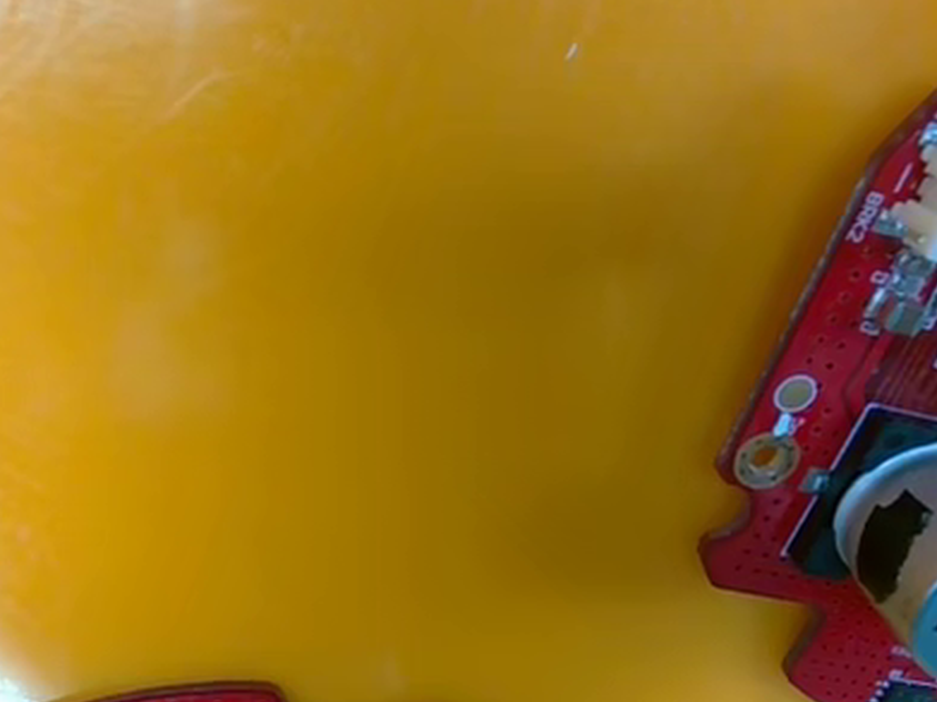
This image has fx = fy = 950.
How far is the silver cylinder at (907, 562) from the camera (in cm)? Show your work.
Actual size ≈ 1.7 cm
Edges: (907, 454), (907, 648)
Apparent size = 648 - 454 = 194 px
Distance from the camera = focal length * actual size / apparent size = 950 * 1.7 / 194 = 8.3 cm
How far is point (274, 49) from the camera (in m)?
0.074
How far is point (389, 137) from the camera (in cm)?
7.7
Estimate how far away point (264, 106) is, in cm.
7.5
